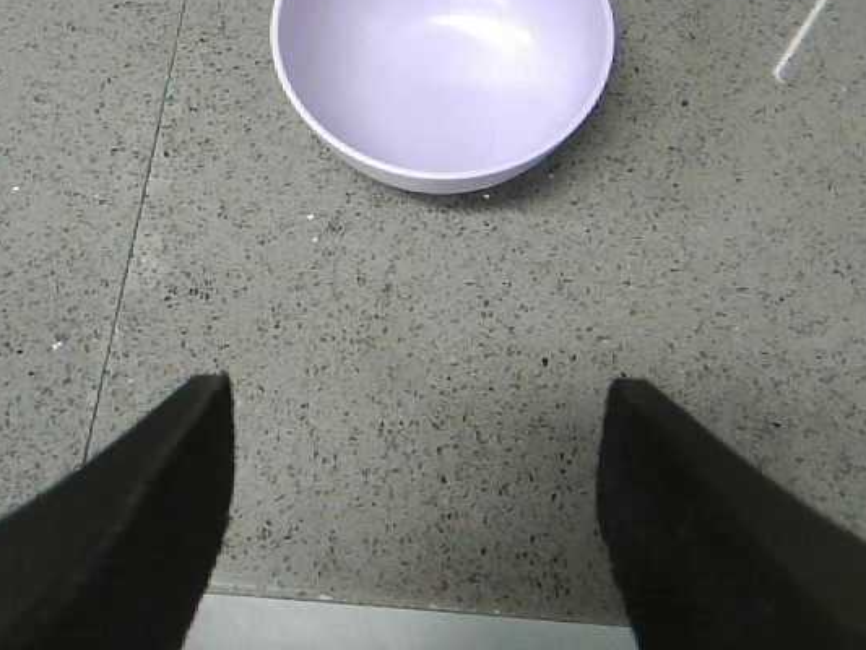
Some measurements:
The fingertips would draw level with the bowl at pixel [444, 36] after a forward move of 27 cm.
